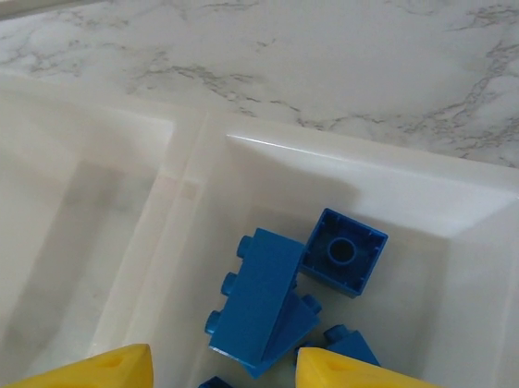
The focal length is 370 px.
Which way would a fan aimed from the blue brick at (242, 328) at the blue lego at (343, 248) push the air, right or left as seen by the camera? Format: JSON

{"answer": "right"}

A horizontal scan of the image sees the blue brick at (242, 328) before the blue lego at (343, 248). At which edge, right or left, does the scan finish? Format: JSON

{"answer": "right"}

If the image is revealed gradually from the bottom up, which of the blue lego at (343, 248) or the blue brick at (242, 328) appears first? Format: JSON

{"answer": "the blue brick"}

